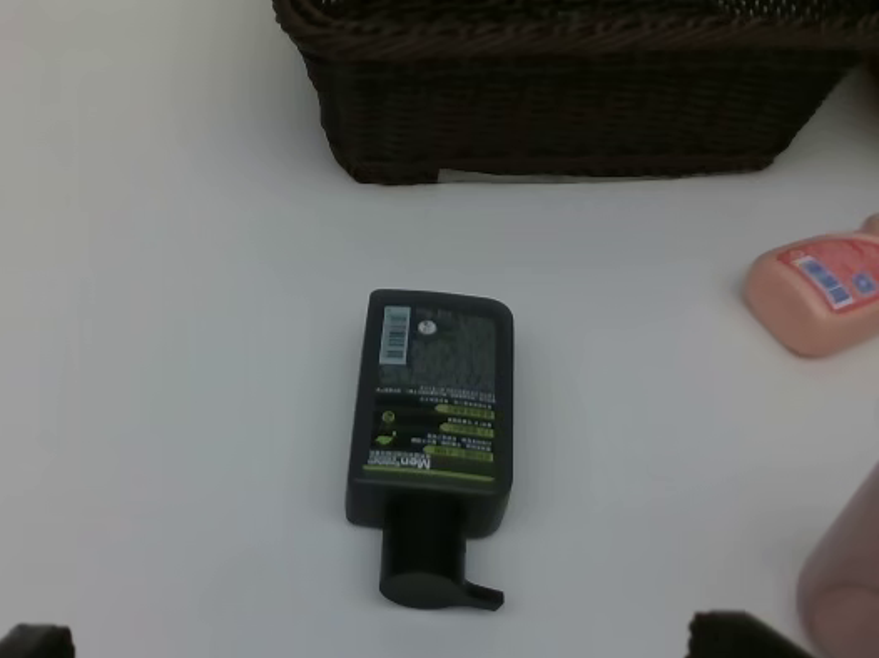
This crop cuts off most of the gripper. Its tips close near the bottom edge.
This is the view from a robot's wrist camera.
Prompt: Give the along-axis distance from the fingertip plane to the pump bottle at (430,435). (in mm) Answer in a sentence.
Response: For the fingertips to be even with the pump bottle at (430,435), the arm must advance 259 mm.

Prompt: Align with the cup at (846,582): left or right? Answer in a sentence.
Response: Aligning the TCP with the cup at (846,582) requires a shift to the right.

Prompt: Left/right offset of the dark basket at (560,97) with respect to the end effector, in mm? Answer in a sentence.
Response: The left-right offset of the dark basket at (560,97) with respect to the end effector is 95 mm right.

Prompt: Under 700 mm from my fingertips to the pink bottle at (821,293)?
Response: Yes.

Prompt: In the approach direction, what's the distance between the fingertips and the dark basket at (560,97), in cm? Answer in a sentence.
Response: The fingertips would draw level with the dark basket at (560,97) after a forward move of 38.8 cm.

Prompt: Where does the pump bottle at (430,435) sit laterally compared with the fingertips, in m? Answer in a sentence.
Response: The lateral shift required before the jaws line up with the pump bottle at (430,435) is 0.029 m right.

